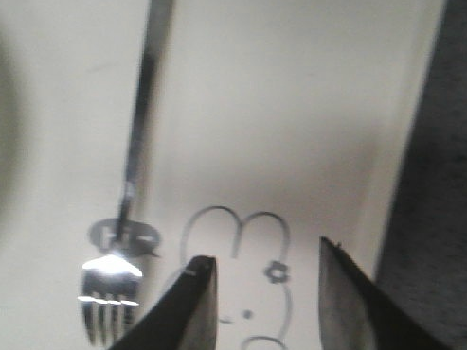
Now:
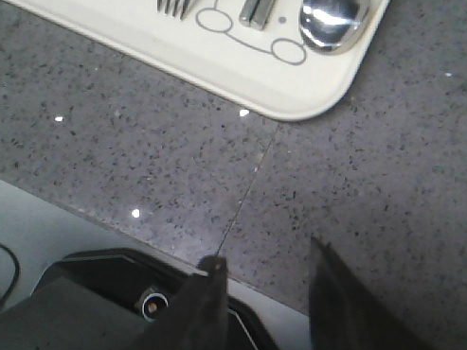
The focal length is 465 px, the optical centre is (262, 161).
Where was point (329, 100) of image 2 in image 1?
out of view
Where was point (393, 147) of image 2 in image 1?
out of view
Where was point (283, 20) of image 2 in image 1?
[249, 314]
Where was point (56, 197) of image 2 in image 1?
out of view
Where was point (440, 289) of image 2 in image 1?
out of view
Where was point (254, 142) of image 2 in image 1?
out of view
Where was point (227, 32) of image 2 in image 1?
hidden
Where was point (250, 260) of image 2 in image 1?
out of view
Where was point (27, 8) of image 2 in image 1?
out of view
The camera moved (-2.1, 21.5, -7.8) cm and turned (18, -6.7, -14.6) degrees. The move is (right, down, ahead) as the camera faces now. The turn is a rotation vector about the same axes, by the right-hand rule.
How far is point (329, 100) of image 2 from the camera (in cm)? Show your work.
Match in image 1: out of view, so can't triangulate
Depth ≈ 24.0 cm
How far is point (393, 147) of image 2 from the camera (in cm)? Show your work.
Match in image 1: out of view, so can't triangulate
Depth ≈ 24.7 cm
